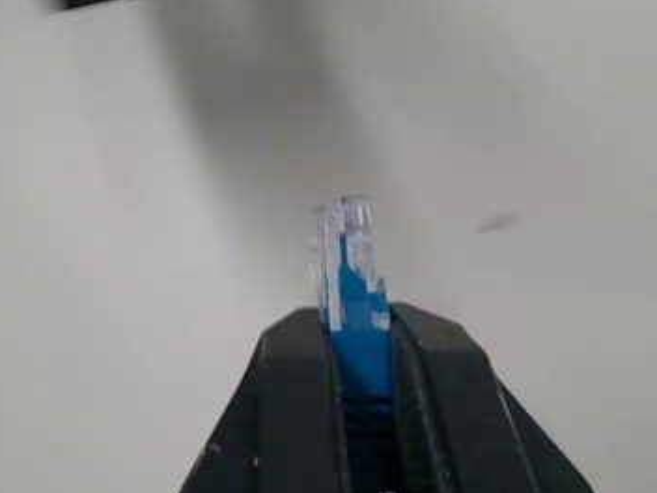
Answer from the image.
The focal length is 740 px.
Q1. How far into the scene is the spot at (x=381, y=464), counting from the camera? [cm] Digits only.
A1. 8.2

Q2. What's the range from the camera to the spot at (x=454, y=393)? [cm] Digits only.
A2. 7.2

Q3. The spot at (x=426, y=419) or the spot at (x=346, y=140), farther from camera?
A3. spot at (x=346, y=140)

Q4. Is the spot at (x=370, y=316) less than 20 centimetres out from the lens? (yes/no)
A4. yes

